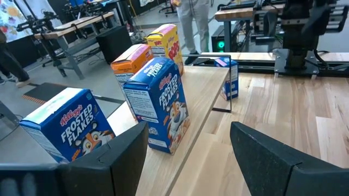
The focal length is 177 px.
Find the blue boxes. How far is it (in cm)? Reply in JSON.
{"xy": [158, 103], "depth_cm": 21.5}
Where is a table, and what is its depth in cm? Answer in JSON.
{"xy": [203, 87], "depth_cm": 39.5}
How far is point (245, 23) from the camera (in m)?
2.639
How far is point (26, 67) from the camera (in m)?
3.870
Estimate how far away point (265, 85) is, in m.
0.597
